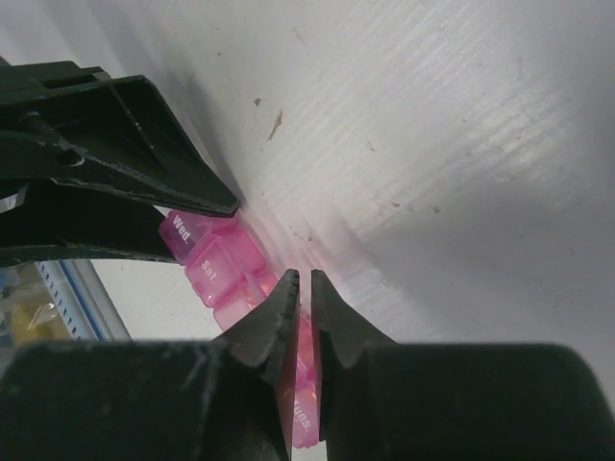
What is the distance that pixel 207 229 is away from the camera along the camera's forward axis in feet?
0.64

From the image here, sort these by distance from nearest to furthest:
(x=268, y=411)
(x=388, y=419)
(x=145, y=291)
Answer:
(x=388, y=419) → (x=268, y=411) → (x=145, y=291)

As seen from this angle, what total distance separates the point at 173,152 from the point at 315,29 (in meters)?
0.09

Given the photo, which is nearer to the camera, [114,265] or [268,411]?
[268,411]

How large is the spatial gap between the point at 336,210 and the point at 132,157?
3.80 inches

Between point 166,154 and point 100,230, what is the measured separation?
0.06 m

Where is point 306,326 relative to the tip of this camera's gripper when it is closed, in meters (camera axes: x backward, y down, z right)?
(-0.042, 0.030, 0.000)

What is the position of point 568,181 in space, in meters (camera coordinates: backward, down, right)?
(-0.120, -0.017, 0.084)

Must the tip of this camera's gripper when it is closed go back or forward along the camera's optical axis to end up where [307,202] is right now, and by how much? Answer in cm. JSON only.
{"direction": "forward", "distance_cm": 3.1}

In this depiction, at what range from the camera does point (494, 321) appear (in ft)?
0.47

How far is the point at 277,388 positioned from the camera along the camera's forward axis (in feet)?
0.22

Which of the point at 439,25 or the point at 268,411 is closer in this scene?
the point at 268,411

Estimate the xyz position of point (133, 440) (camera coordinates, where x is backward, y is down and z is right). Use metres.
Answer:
(-0.030, 0.017, -0.014)

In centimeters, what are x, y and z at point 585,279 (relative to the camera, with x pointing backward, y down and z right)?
(-12.3, 1.6, 9.2)

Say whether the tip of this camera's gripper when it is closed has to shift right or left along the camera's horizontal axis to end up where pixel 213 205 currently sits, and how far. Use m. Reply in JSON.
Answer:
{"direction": "left", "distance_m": 0.046}

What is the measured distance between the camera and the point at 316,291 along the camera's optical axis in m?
0.12

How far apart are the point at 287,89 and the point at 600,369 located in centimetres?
16.4

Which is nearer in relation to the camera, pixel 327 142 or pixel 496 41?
pixel 496 41

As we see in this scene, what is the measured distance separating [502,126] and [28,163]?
17.0cm

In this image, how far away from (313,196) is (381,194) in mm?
34

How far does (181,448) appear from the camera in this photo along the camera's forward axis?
3.0 centimetres

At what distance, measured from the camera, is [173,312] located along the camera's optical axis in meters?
0.27

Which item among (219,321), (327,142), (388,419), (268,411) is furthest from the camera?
(219,321)

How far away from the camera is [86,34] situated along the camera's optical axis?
0.836ft

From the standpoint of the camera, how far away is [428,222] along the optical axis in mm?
149

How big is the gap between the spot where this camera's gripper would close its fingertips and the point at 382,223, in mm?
41

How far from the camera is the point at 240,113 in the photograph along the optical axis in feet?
0.63
